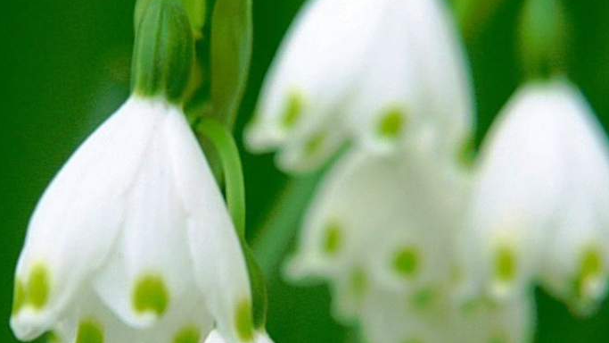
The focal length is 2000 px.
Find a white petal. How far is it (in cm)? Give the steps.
Location: (78, 220)
Edge pixels: (18, 336), (139, 100)
Span in the image = √((139 − 18)² + (336 − 100)²) = 265 px
Real span ≈ 1.8 cm
Distance from the camera = focal length × real span / span in the image = 2000 × 1.8 / 265 = 13.6 cm
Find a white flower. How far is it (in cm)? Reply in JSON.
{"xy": [133, 254], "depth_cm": 13.0}
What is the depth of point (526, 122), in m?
0.18
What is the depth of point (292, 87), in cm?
16.2
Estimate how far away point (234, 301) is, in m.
0.13
